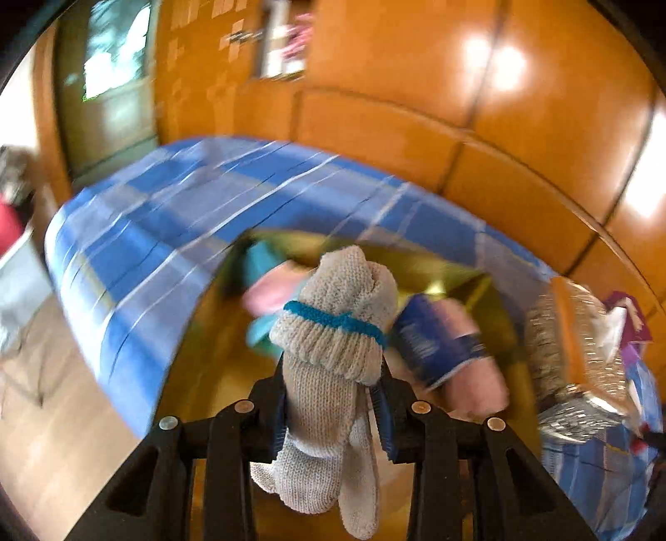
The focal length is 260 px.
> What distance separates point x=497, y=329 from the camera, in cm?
22.3
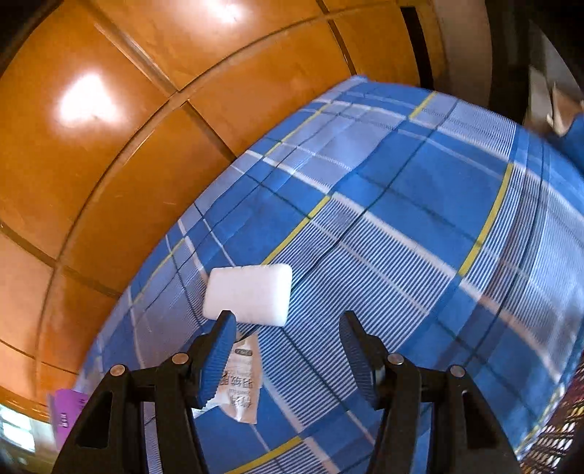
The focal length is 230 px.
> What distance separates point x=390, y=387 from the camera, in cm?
6.3
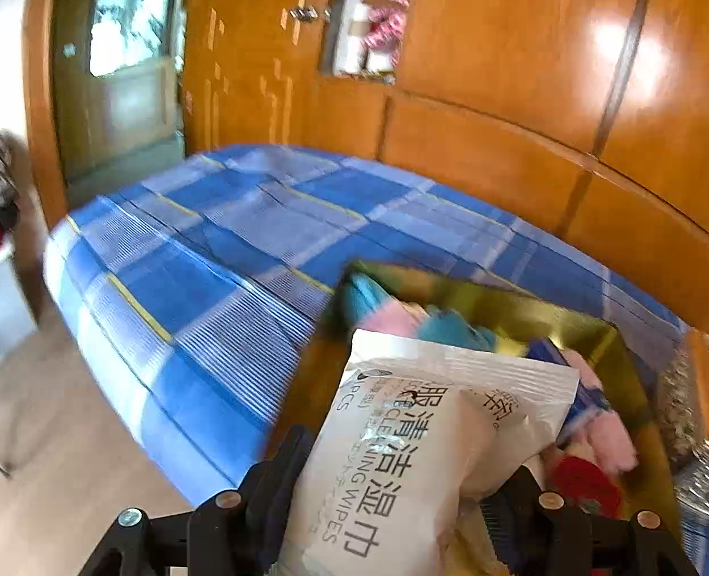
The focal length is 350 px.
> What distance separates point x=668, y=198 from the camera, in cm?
38.0
